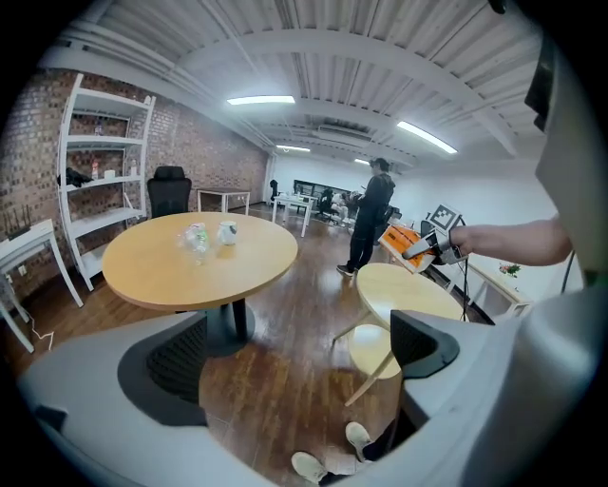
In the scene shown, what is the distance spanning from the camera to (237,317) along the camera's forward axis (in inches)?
29.92

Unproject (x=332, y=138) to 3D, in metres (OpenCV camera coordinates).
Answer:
(0.793, -2.870, 3.426)

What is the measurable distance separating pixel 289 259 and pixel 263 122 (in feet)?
16.317

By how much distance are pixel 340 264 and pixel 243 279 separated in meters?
1.994

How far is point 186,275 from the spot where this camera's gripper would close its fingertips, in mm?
454

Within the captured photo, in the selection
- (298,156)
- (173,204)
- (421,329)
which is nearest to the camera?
(421,329)

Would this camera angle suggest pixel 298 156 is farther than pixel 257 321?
Yes

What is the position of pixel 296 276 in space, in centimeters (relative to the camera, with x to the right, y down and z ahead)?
(-8.0, 42.3, 173.8)

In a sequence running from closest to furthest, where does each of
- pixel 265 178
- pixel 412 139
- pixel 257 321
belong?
pixel 257 321 → pixel 412 139 → pixel 265 178

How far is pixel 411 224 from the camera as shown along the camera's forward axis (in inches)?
106.30

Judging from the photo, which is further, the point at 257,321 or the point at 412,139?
the point at 412,139

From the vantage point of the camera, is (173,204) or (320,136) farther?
(320,136)

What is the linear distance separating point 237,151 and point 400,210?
5.731 metres

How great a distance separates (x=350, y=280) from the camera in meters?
1.861

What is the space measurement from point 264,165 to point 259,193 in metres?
1.302

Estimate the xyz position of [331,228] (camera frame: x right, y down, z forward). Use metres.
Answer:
(0.855, -0.411, 4.359)

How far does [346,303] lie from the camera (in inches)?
55.60

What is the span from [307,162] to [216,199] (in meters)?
3.824

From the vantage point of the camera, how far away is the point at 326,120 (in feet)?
9.960

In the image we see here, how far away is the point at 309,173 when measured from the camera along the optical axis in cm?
555.1

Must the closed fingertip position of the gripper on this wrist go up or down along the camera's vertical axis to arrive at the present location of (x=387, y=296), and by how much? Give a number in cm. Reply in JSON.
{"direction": "down", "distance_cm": 16.4}

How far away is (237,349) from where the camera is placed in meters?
0.779

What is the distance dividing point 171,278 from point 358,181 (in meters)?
6.134

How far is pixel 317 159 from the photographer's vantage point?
208.74 inches

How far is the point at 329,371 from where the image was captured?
2.454 ft

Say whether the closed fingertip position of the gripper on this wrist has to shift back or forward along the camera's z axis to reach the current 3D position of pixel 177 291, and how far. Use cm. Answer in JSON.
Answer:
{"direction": "forward", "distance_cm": 19.4}

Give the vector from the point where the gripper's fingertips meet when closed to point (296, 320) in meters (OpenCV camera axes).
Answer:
(-0.063, 0.610, 1.019)
